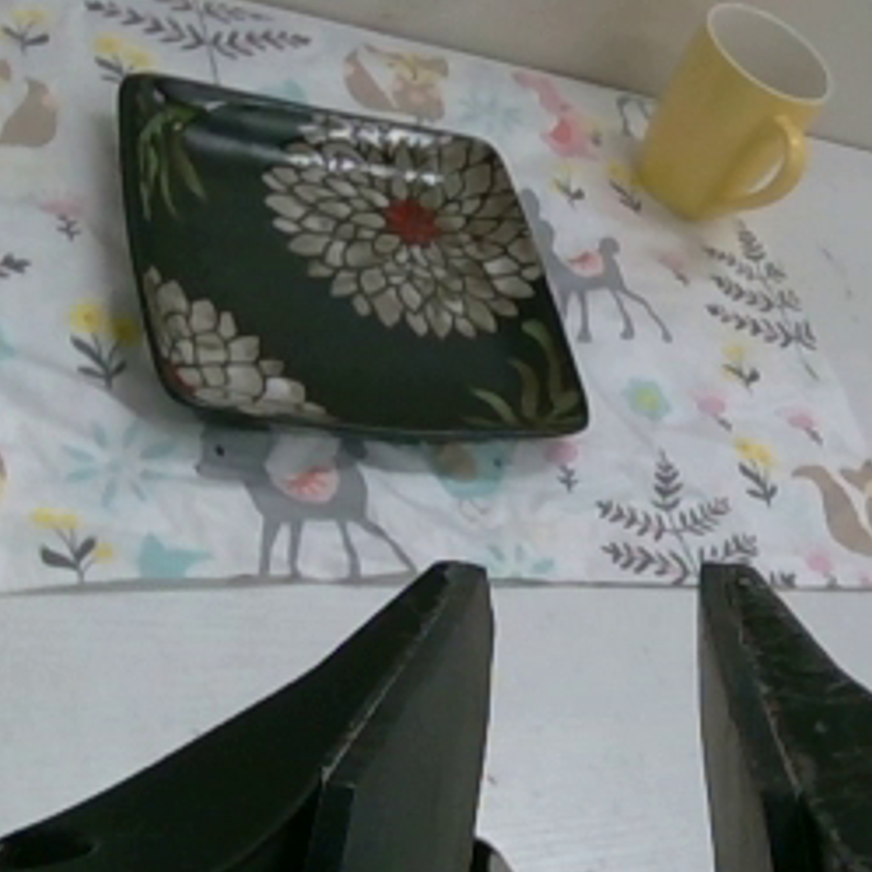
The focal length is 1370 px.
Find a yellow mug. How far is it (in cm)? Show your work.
Position in the image: (726, 138)
Endpoints: (690, 219), (787, 25)
Size in pixels = √((787 - 690)² + (219 - 25)²) = 217 px
Real size ≈ 12.2 cm
Distance = focal length · real size / size in pixels = 1370 · 12.2 / 217 = 77.0 cm
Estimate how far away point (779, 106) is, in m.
0.718
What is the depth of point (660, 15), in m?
0.810
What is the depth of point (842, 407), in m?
0.749
